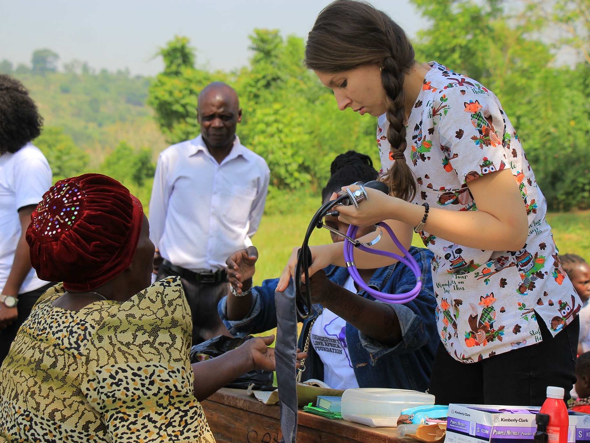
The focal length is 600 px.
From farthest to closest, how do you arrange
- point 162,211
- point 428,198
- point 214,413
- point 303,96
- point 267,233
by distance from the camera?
1. point 303,96
2. point 267,233
3. point 162,211
4. point 214,413
5. point 428,198

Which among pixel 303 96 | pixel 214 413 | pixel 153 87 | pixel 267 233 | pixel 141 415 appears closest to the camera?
pixel 141 415

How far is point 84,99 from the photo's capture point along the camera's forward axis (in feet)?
248

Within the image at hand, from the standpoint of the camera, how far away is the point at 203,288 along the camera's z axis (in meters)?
4.52

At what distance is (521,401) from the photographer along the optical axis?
176 centimetres

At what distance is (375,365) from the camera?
2.53 meters

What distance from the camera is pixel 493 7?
18.1 metres

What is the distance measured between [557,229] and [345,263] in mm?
11258

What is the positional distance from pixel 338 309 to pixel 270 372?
615 millimetres

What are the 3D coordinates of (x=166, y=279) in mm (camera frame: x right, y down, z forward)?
(-377, 171, 1759)

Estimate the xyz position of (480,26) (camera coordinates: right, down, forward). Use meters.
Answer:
(5.45, -5.72, 17.44)

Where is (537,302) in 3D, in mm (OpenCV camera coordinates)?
(709, 238, 1739)

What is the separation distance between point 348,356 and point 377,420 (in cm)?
79

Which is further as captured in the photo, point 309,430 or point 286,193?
point 286,193

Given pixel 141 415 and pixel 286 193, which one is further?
pixel 286 193

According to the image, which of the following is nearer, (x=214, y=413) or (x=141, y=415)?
(x=141, y=415)

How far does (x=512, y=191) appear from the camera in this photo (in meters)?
1.61

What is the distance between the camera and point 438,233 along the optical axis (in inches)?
65.4

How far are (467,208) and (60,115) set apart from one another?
68905 millimetres

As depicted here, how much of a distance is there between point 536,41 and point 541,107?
542 centimetres

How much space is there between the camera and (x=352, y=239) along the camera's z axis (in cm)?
178

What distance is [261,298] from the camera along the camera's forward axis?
2882mm

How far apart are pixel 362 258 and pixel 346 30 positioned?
0.76 meters
